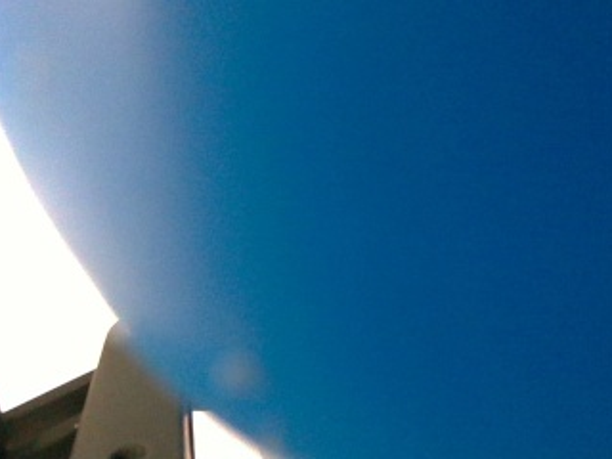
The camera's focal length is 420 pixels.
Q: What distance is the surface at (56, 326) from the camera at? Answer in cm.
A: Its depth is about 17.6 centimetres.
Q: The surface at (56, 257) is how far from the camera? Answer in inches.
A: 7.9 inches from the camera.
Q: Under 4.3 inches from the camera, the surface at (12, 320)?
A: no
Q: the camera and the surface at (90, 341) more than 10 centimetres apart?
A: yes
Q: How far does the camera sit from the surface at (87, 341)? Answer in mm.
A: The surface at (87, 341) sits about 170 millimetres away.
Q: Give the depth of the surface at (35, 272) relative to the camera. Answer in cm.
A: 19.5 centimetres from the camera.
